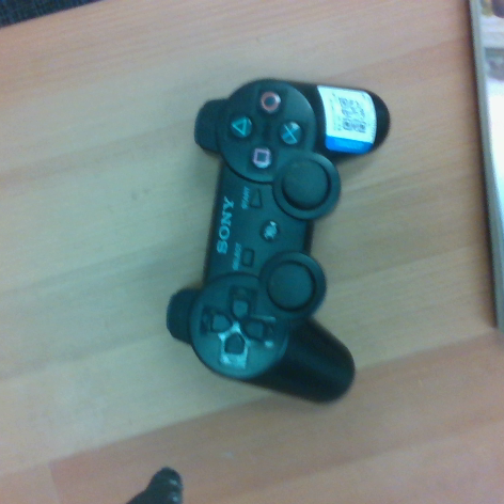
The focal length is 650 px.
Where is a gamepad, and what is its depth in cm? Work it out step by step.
Location: (274, 284)
Endpoints: (255, 383), (297, 83)
Size in pixels = √((297 − 255)² + (383 − 83)²) = 303 px
True size ≈ 13.6 cm
Depth = focal length × true size ÷ size in pixels = 650 × 13.6 ÷ 303 = 29.2 cm
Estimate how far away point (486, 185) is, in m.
0.33
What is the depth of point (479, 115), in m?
0.33
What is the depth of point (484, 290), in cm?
33.3
